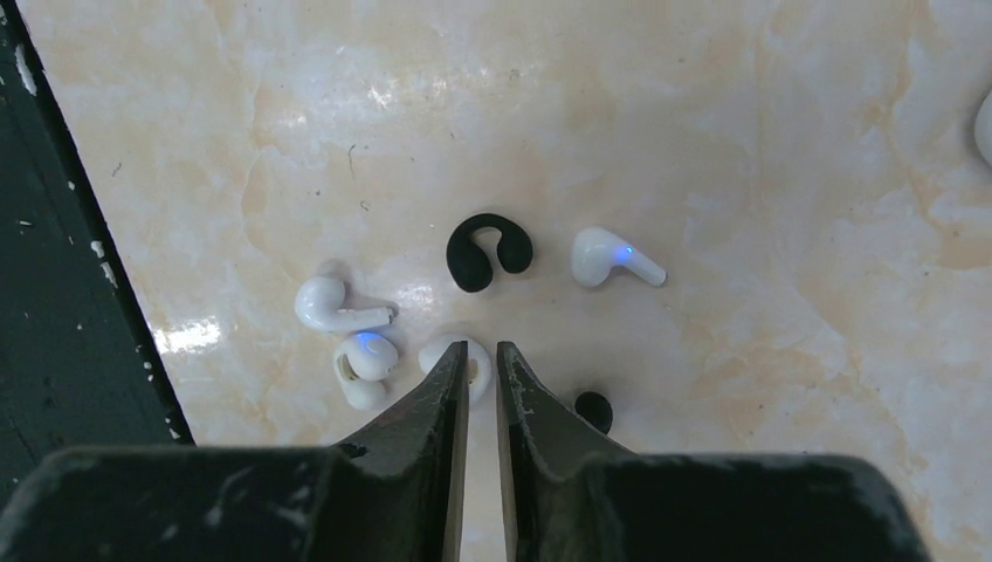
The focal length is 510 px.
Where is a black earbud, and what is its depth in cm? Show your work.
Position in the image: (469, 266)
Opposite edges: (448, 265), (524, 232)
Size in pixels = √((524 - 448)² + (265 - 232)²) = 83 px
Actual size ≈ 2.6 cm
Depth = focal length × actual size / size in pixels = 510 × 2.6 / 83 = 16.0 cm
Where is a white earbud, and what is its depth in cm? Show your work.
Position in the image: (600, 251)
Opposite edges: (571, 257), (648, 257)
Size in pixels = 648 - 571 = 77 px
Actual size ≈ 2.4 cm
Depth = focal length × actual size / size in pixels = 510 × 2.4 / 77 = 15.9 cm
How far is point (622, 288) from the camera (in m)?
0.167
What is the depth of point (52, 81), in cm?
16.1
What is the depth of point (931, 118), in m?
0.144
